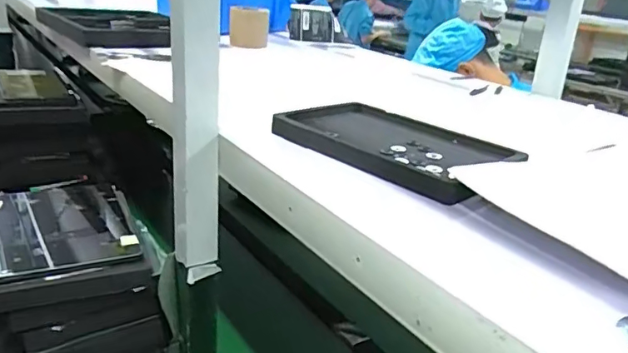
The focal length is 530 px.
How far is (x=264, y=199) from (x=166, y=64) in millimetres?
638

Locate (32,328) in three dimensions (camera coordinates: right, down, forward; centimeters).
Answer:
(-33.6, 18.1, 63.2)

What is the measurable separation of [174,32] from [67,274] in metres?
0.328

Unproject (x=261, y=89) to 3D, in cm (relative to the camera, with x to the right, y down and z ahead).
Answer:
(-14.4, -23.7, 144.4)

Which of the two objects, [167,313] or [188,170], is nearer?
[188,170]

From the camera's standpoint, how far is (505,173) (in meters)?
0.957

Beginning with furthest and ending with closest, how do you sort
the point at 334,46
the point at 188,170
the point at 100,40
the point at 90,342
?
1. the point at 334,46
2. the point at 100,40
3. the point at 90,342
4. the point at 188,170

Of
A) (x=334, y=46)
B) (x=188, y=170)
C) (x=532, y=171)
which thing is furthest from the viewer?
(x=334, y=46)

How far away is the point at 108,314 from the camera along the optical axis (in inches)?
26.88

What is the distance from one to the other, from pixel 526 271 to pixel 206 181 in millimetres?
363

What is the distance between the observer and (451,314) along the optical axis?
339mm

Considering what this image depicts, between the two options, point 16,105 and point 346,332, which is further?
point 16,105

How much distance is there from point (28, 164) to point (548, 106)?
1370 mm

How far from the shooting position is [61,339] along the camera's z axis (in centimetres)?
65.9

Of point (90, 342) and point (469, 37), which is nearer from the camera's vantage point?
point (90, 342)

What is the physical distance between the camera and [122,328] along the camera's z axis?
2.290ft

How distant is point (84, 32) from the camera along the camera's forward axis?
1.251 m

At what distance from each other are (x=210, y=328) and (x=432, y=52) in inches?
44.29

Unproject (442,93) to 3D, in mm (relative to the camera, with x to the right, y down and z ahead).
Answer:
(261, -168, 1077)

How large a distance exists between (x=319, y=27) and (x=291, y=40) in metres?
0.101

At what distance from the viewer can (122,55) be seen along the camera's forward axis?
1061mm

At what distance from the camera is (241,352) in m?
0.900

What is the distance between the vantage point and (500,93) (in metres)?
1.010
